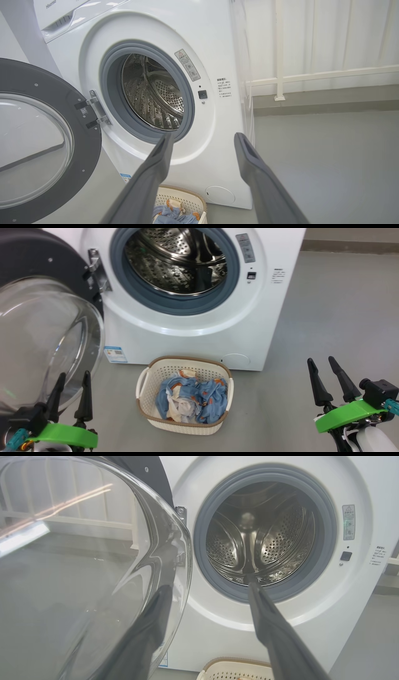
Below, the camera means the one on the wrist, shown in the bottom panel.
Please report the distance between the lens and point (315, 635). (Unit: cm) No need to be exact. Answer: 51
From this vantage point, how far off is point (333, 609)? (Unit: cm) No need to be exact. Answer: 47
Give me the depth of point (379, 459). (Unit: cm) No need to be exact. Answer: 31
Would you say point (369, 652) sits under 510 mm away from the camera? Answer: no
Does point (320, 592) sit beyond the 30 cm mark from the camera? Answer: yes
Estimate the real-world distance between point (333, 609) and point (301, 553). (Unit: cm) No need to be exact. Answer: 17
